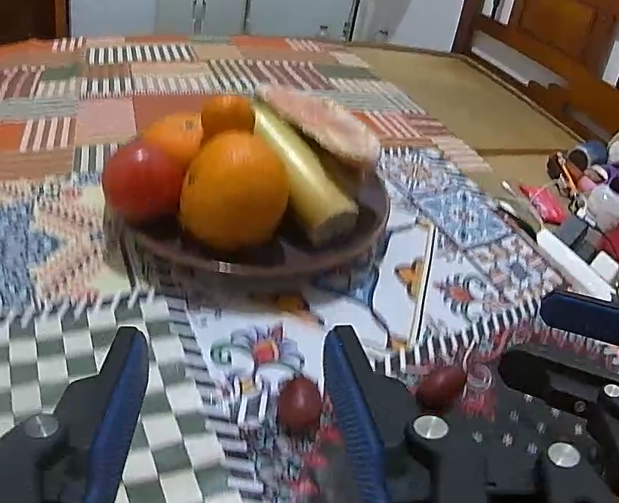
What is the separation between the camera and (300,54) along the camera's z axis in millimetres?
1267

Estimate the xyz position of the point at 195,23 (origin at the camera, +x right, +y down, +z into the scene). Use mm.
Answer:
(-435, -907, 1651)

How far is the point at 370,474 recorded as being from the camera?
0.076 meters

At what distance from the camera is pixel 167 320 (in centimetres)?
24.0

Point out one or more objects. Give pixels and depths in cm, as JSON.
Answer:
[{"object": "tomato", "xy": [145, 181], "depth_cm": 24.3}, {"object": "wooden headboard", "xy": [615, 36], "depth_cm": 110.4}, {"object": "banana", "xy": [306, 180], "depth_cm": 27.9}, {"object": "dark plate", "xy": [358, 240], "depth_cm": 28.7}, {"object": "patchwork mat", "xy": [102, 112], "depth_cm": 79.7}]

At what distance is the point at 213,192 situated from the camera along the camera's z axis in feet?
0.773

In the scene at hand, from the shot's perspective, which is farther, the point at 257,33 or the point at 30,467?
the point at 257,33

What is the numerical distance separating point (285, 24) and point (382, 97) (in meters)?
1.330

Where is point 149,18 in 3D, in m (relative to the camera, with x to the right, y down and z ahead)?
(-0.718, -1.087, 1.877)

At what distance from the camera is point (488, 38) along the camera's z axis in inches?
61.96

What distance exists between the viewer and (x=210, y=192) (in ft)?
0.775

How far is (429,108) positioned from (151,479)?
3.662ft

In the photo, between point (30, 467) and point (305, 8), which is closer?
point (30, 467)

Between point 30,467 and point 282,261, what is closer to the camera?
point 30,467

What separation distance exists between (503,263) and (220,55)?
1.042 metres

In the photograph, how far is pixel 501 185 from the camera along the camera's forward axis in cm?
87.6

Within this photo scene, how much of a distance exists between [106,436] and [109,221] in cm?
24.3

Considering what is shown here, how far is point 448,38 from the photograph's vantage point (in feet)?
5.881
